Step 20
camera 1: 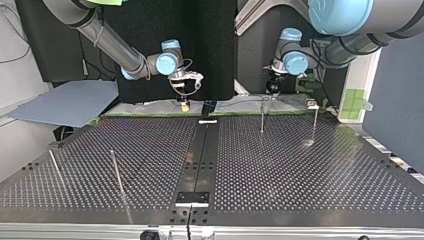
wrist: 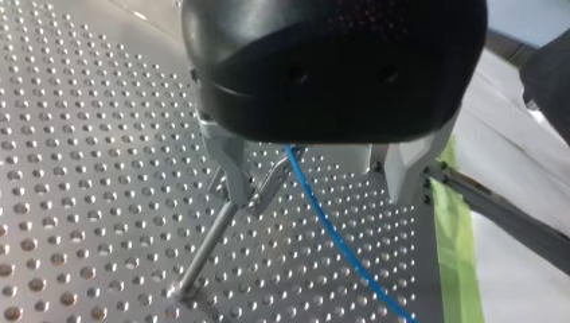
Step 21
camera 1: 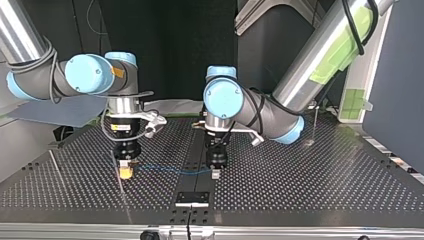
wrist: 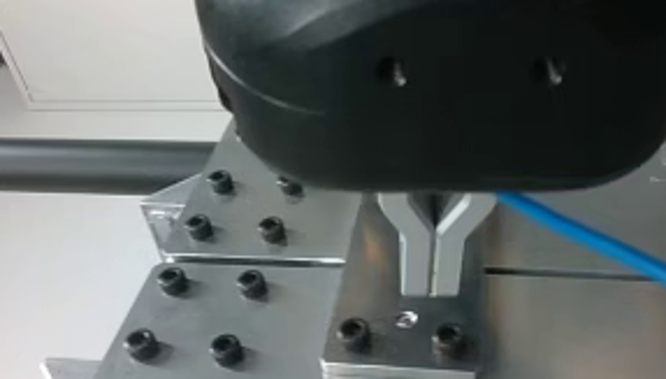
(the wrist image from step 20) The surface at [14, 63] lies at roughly 349 mm from the camera.
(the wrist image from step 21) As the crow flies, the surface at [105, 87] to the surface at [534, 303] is 1627 mm.
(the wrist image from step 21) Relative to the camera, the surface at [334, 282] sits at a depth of 252 mm.
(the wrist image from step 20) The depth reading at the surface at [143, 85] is 402 mm.
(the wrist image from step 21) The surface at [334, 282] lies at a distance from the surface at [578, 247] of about 89 mm.
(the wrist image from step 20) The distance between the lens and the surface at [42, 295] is 246 mm.
